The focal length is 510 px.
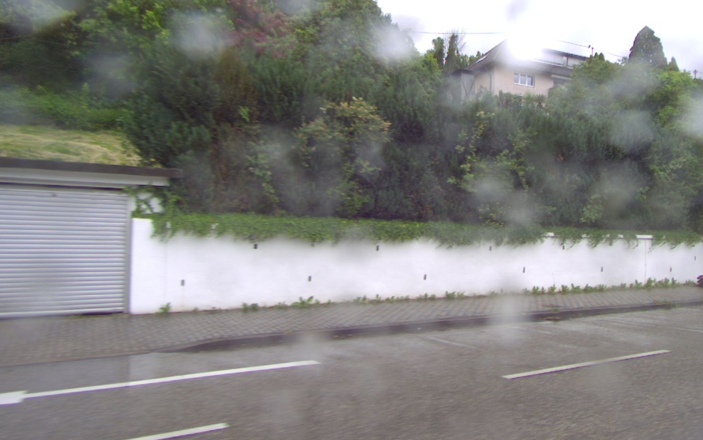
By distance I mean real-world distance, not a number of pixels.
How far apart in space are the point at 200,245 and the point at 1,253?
10.1 ft

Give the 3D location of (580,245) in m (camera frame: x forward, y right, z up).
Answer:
(14.46, 6.67, -0.72)

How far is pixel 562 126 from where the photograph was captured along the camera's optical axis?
569 inches

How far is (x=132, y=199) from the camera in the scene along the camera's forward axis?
9.81 metres

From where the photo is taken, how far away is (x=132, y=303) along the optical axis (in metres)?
9.54

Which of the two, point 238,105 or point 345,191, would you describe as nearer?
point 238,105

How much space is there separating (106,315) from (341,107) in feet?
19.5

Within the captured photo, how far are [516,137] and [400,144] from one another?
3.49 meters

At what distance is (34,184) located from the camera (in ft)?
29.9

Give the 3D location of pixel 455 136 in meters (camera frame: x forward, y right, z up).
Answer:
(12.62, 2.60, 2.00)

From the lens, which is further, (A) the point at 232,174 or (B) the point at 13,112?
(B) the point at 13,112

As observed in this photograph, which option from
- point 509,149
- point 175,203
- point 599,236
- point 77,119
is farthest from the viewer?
point 77,119

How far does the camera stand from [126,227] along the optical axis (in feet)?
31.8

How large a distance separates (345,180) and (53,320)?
598 cm

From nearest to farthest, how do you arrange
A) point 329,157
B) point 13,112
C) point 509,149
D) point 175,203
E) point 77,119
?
point 175,203
point 329,157
point 509,149
point 77,119
point 13,112

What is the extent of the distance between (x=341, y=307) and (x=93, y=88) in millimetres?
16929

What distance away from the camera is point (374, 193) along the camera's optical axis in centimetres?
1181

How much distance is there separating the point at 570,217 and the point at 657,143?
4.31 m

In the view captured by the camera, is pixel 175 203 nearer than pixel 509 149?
Yes

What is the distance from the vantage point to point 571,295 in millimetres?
12309

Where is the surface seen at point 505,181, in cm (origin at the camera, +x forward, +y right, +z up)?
(1273, 390, 94)

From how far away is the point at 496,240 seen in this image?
42.9ft

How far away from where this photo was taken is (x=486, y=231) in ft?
42.0
